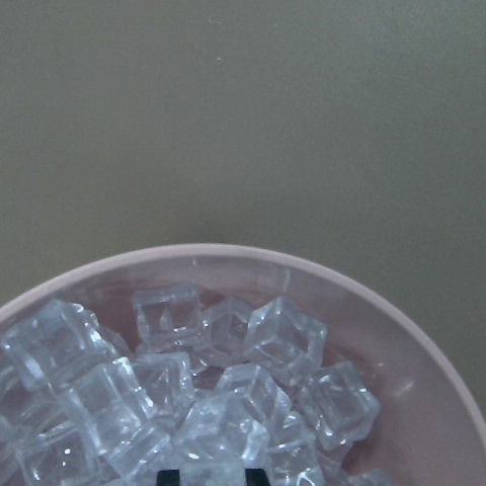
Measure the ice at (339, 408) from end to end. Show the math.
Actual span ≈ 3.0 cm
Edges: (316, 371), (359, 439)
Span in the image = √((359 − 316)² + (439 − 371)²) = 80 px
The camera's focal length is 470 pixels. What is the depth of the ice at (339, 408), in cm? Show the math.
Distance from the camera = focal length × actual span ÷ span in the image = 470 × 3.0 ÷ 80 = 17.6 cm
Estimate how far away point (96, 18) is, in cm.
23.1
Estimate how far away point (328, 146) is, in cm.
24.9
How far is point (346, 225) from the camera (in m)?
0.249
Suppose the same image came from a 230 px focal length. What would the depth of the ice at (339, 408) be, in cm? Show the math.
Distance from the camera = focal length × actual span ÷ span in the image = 230 × 3.0 ÷ 80 = 8.6 cm
